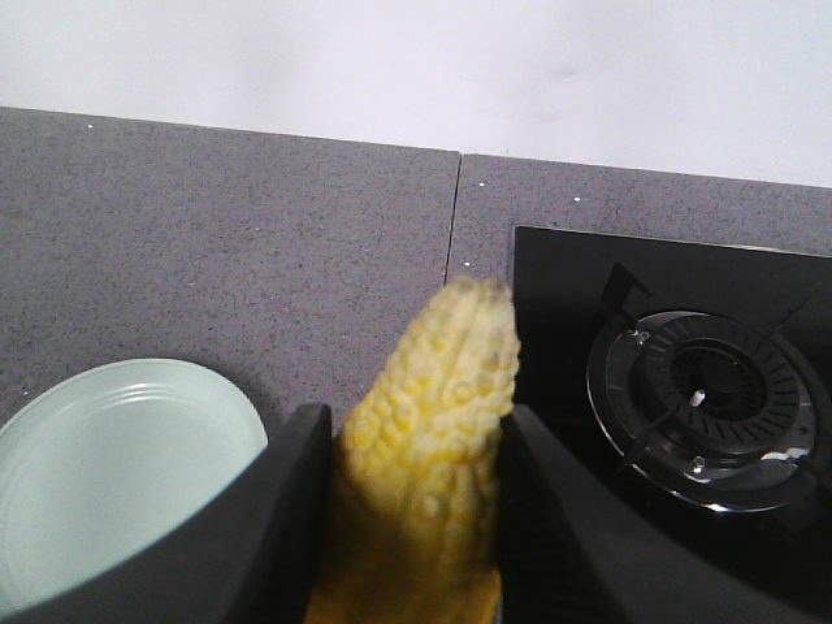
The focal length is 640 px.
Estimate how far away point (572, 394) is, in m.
0.50
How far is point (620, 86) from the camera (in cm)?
60.5
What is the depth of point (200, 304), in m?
0.55
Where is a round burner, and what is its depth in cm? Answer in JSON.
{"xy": [703, 402], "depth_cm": 47.2}
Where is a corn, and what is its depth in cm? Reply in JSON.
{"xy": [411, 506], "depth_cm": 10.0}
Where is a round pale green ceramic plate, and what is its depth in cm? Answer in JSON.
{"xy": [122, 449], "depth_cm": 46.0}
